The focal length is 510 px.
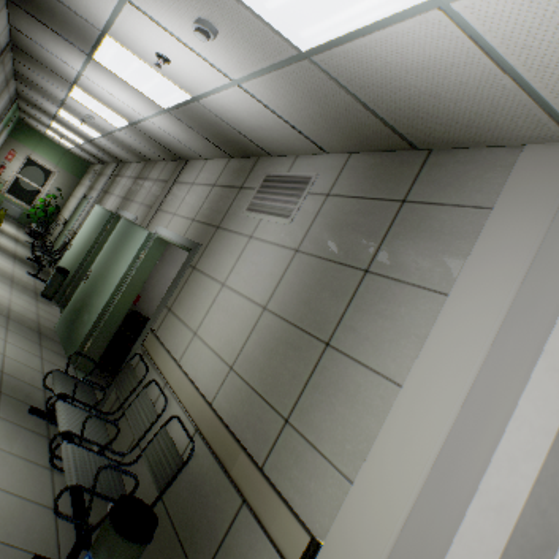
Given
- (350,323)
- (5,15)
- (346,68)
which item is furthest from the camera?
(5,15)

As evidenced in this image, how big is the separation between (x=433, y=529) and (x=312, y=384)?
3.02 feet

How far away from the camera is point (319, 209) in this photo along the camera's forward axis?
3.89 meters

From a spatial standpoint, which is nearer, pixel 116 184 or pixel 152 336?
pixel 152 336

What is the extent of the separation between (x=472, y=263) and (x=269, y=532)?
5.34 ft

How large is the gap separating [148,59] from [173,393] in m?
2.84

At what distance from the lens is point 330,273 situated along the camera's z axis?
11.2ft

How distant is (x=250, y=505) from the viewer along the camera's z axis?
2.92 m

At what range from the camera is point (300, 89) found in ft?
10.6

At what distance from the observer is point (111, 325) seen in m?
6.72

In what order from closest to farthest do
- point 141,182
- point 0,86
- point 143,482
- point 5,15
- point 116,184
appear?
point 143,482 → point 5,15 → point 0,86 → point 141,182 → point 116,184

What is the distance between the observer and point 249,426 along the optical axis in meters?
3.32

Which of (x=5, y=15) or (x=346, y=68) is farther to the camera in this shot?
(x=5, y=15)

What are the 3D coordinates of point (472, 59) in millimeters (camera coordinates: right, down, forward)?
(812, -945, 2172)

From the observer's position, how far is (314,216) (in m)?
3.89

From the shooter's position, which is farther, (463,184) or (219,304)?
(219,304)

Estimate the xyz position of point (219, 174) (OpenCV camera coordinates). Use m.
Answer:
(-0.74, -1.29, 6.02)

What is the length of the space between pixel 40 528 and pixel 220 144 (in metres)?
3.91

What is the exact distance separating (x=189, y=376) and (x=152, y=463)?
2.39 ft

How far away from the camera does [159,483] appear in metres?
3.50

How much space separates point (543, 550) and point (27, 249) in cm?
1368

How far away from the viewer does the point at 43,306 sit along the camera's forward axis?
869cm

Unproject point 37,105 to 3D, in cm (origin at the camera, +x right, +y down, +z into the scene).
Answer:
(-553, -395, 1044)
